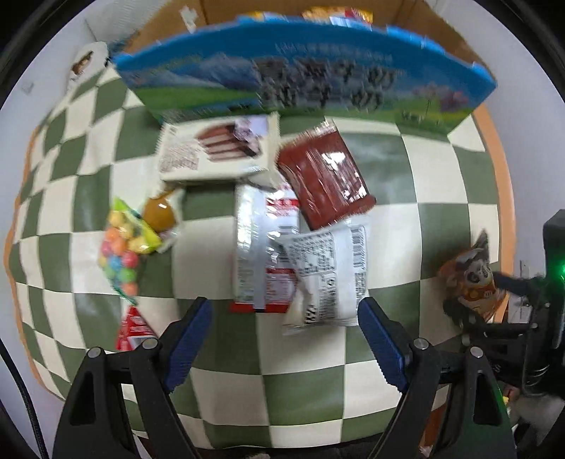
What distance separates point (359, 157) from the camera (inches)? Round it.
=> Close to 7 in.
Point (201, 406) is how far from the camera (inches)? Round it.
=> The camera is 6 in from point (201, 406).
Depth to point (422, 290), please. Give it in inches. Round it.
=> Close to 7 in.
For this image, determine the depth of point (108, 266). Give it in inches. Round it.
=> The depth is 6 in.
